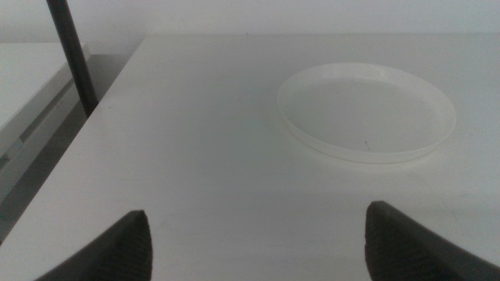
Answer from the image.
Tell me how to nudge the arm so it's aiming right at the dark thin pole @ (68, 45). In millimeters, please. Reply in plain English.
That's 199 mm to the left and 31 mm up.

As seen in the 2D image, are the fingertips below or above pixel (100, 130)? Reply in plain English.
In the 2D image, the fingertips are below pixel (100, 130).

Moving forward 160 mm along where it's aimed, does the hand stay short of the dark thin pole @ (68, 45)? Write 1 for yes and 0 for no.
1

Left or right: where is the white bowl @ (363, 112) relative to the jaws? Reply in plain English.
Right, that's it.

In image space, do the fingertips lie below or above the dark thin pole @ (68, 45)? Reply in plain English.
The fingertips appear below the dark thin pole @ (68, 45) in the camera image.

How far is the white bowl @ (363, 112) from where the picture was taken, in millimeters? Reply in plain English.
It's 398 mm away.

